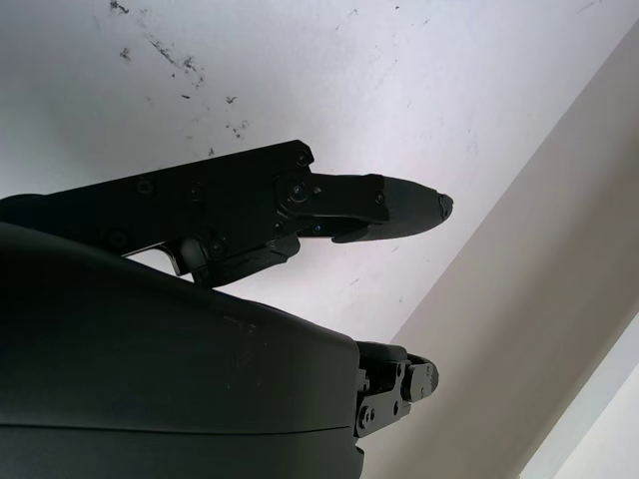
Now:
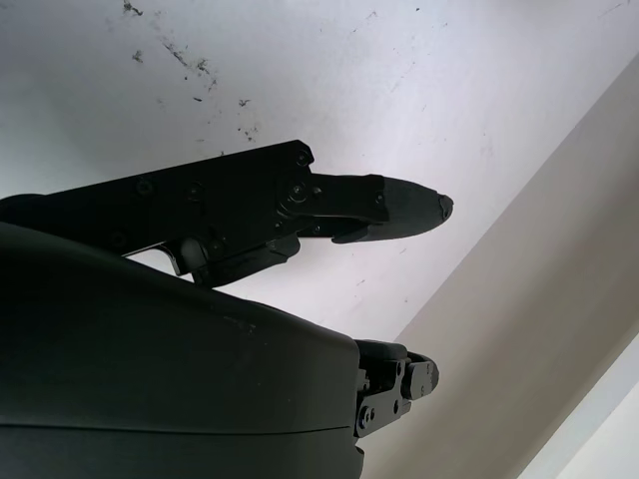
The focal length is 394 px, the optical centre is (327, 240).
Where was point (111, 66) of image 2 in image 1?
[99, 63]
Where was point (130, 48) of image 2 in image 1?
[117, 46]
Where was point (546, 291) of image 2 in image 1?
[539, 286]
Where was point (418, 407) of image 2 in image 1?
[419, 410]
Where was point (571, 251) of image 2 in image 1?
[561, 245]
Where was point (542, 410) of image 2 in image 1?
[542, 404]
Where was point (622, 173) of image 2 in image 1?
[605, 166]
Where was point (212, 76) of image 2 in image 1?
[199, 73]
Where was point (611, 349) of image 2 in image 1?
[605, 340]
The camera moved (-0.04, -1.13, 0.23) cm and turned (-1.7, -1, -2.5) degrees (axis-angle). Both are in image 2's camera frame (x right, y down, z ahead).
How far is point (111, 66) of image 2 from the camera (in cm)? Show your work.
Match in image 1: (99, 63)
Lens distortion: small
With the camera's turn undone = (99, 63) rotated by (1.7, 1, 2.5) degrees = (113, 41)
Shift in y = 41 - 66 = -25 px
Pixels from centre = 41 - 240 = -199 px
Depth = (focal length · move down - pixels from centre · move ahead) / shift = (394 · (-1.13) - (-199) · 0.23) / (-25) = (-445.22 - (-45.77)) / (-25) = -399.45 / (-25) = 16.0 cm
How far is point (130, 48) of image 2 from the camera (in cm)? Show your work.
Match in image 1: (117, 46)
Lens distortion: small
With the camera's turn undone = (117, 46) rotated by (1.7, 1, 2.5) degrees = (132, 24)
Shift in y = 24 - 48 = -24 px
Pixels from centre = 24 - 240 = -216 px
Depth = (focal length · move down - pixels from centre · move ahead) / shift = (394 · (-1.13) - (-216) · 0.23) / (-24) = (-445.22 - (-49.68)) / (-24) = -395.54 / (-24) = 16.5 cm
